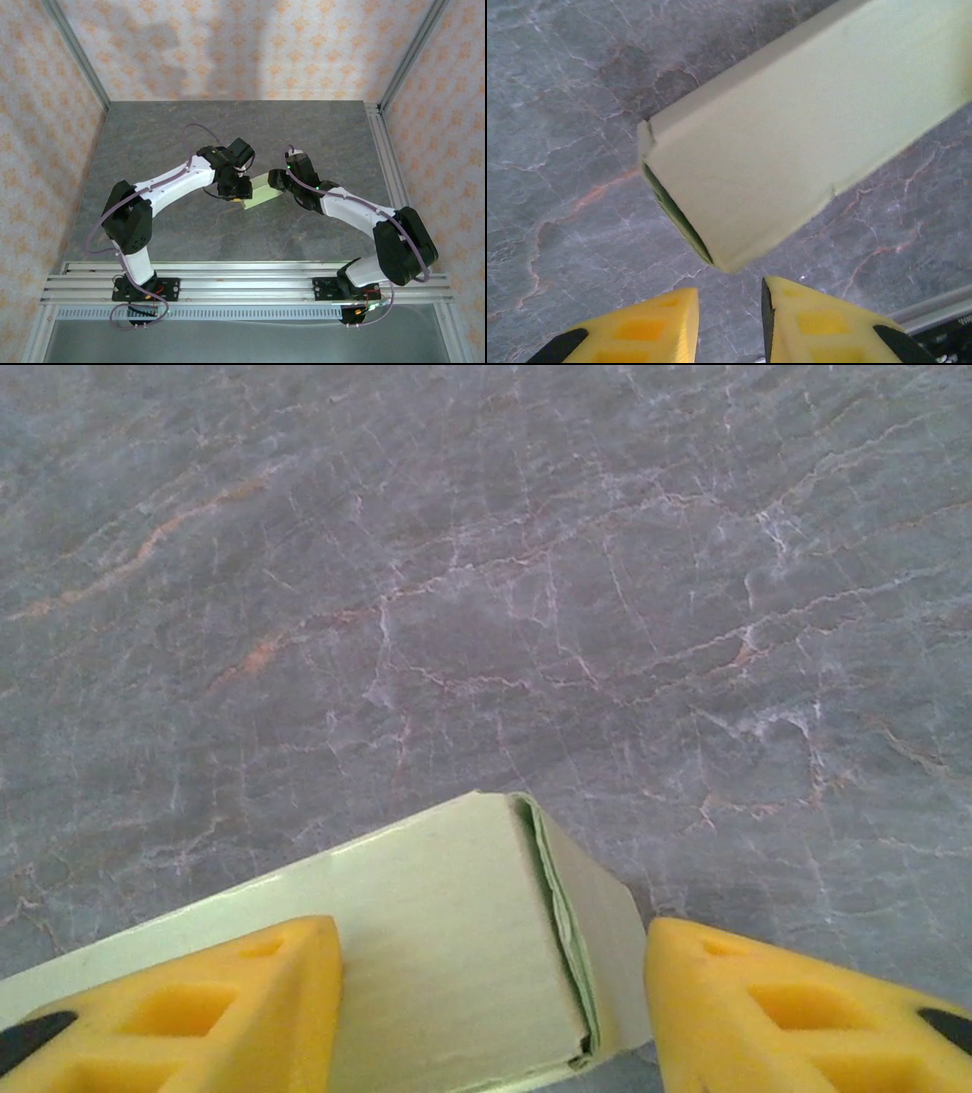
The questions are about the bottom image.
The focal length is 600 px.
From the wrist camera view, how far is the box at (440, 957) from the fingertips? roughly 0.009 metres
